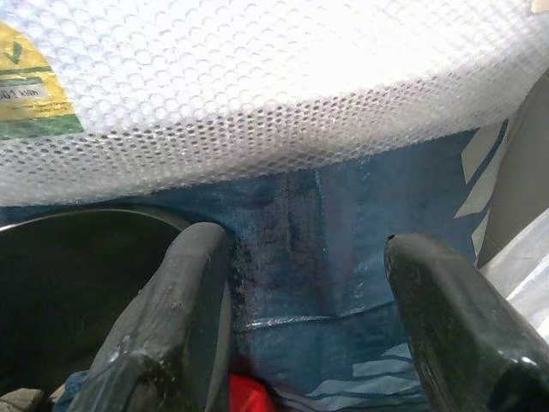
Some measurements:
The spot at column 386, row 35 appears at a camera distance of 23.8 cm.
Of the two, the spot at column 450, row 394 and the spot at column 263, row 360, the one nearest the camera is the spot at column 450, row 394.
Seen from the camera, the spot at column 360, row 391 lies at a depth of 57.1 cm.
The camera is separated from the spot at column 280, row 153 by 30.2 cm.
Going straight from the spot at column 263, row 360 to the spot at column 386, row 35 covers 44.4 cm.
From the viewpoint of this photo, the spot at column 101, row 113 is 24.3 cm away.
